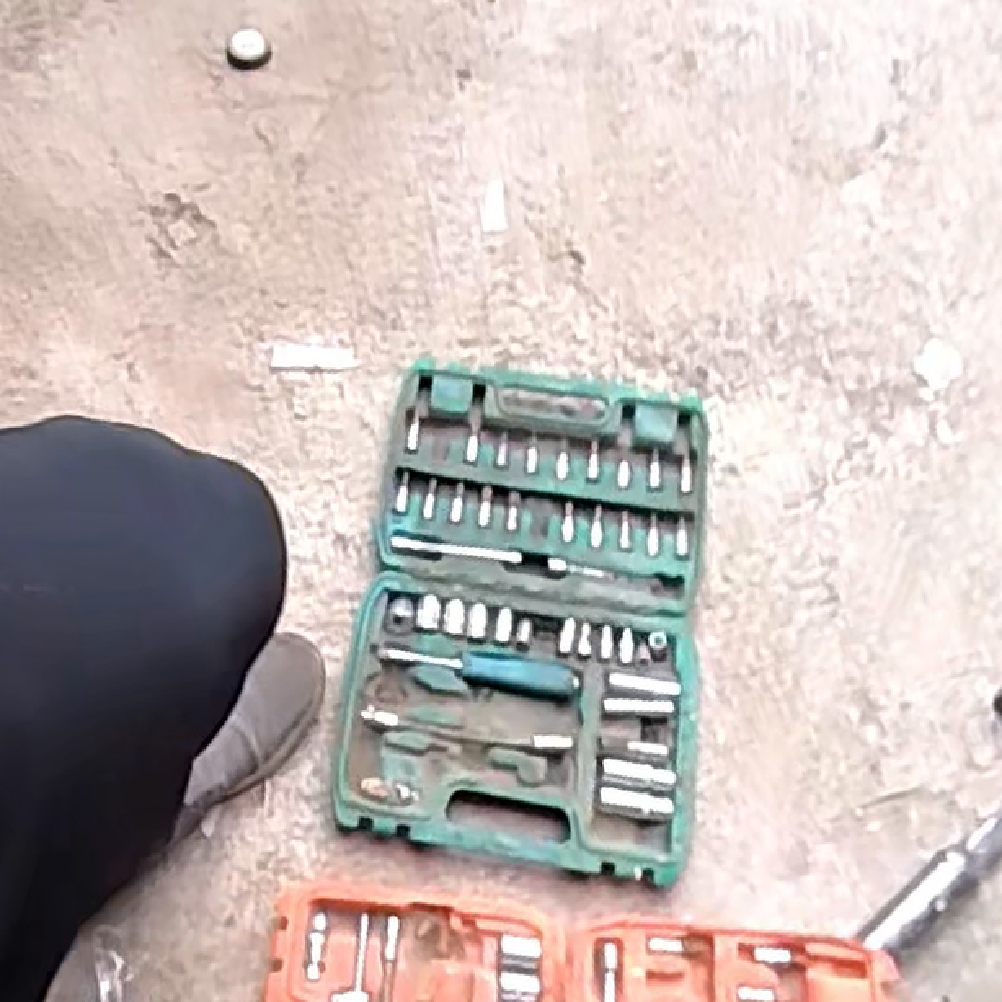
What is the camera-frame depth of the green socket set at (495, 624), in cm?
88.9
